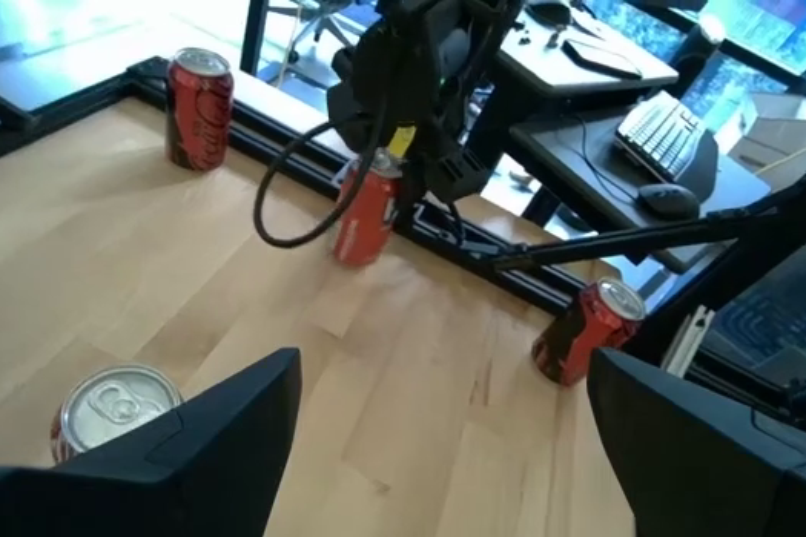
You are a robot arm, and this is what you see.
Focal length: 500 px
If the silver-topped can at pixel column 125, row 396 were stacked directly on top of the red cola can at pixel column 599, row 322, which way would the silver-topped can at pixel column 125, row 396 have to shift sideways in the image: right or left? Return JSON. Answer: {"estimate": "right"}
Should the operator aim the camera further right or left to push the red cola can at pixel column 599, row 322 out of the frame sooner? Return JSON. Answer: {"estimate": "left"}
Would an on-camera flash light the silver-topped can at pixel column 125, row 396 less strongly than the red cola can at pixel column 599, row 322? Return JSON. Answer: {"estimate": "no"}
